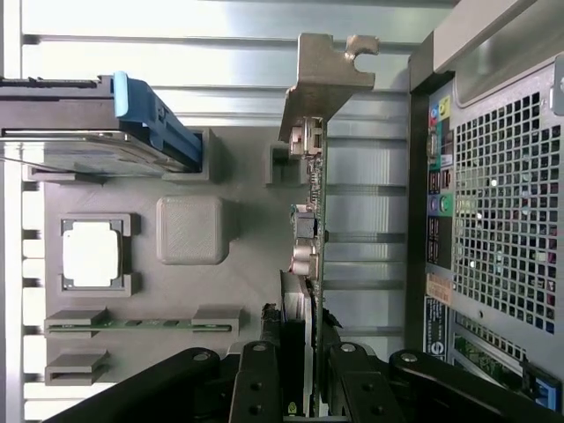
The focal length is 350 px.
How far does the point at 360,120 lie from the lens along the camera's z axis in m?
0.29

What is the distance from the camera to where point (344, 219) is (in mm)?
293

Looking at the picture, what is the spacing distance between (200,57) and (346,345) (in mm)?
262

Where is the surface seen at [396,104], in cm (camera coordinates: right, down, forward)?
(9.7, -9.4, 29.1)

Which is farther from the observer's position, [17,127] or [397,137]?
[397,137]

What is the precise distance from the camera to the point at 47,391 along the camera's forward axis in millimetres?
290

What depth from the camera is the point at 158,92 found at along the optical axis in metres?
0.29

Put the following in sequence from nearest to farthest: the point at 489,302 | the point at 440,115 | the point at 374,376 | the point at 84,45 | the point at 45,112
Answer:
the point at 374,376 < the point at 45,112 < the point at 489,302 < the point at 440,115 < the point at 84,45

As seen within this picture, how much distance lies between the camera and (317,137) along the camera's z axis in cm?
13.2

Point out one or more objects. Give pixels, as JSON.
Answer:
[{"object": "gpu", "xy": [310, 211]}]

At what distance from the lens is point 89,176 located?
10.20 inches

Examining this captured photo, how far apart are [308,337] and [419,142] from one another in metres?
0.21

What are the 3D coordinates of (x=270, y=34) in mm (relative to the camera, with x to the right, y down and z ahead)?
(-9, -150, 287)

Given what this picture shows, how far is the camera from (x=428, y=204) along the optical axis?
0.27 metres

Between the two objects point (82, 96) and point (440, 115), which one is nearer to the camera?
point (82, 96)

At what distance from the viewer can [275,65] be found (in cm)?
28.7

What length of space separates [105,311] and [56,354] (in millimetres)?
55

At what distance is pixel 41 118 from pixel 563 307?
0.743 feet
